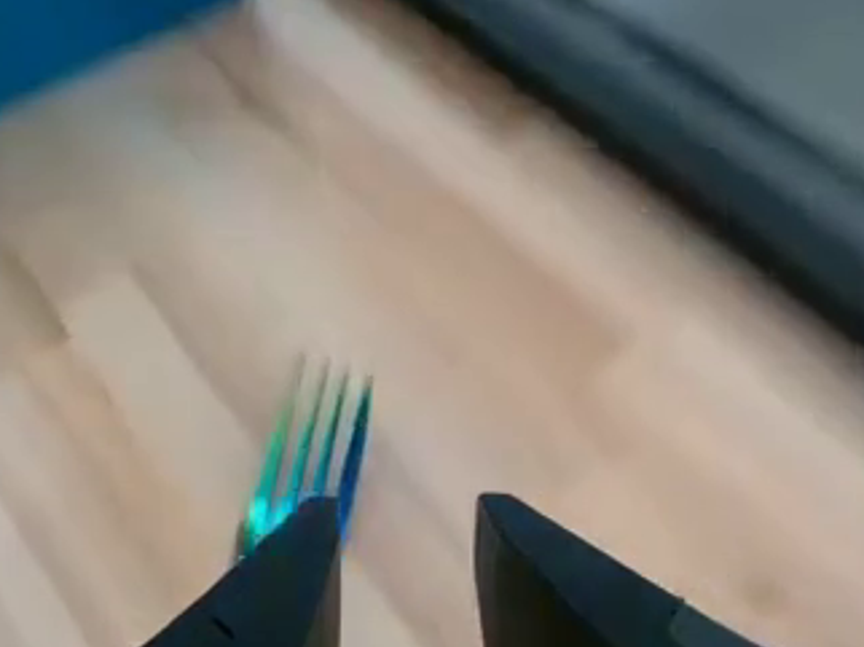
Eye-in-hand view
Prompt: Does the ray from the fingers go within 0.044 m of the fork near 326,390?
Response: Yep.

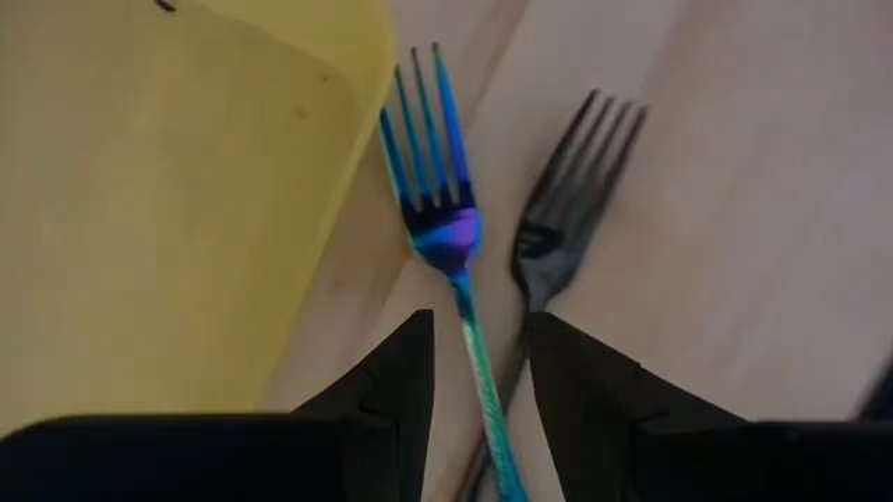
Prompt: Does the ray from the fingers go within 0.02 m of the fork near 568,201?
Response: Nope.

